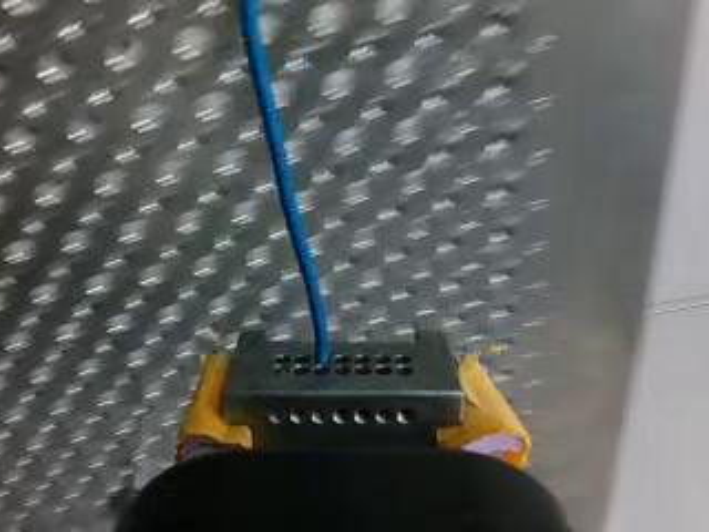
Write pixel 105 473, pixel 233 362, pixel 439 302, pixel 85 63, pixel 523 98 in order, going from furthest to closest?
1. pixel 105 473
2. pixel 439 302
3. pixel 523 98
4. pixel 85 63
5. pixel 233 362

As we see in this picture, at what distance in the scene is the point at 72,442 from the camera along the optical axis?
0.292 meters

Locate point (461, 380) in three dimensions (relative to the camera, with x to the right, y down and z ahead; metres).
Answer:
(0.020, 0.021, 0.126)

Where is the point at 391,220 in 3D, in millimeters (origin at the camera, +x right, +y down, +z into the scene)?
(13, -16, 241)

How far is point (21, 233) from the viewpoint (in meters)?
0.224

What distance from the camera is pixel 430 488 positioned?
8.0 centimetres

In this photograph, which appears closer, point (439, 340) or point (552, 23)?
point (439, 340)

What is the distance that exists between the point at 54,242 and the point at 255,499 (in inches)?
7.11

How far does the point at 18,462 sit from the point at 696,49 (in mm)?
316

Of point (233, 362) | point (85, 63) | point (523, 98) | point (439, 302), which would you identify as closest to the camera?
point (233, 362)

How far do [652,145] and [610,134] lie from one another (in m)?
0.017

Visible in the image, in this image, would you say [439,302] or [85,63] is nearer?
[85,63]

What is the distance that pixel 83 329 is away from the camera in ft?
0.833

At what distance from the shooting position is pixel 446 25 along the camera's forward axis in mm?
202

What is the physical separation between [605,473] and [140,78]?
310 millimetres

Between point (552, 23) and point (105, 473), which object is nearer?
point (552, 23)

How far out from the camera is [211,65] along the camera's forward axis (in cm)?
19.9

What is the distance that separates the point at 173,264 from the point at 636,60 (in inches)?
6.68

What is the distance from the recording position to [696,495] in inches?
15.77

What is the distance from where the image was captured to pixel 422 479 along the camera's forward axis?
8.2 cm

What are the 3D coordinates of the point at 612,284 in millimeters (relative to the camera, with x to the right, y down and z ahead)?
(105, 8, 278)

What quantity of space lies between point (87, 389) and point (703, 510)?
36.8 cm

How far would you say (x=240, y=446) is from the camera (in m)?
0.111
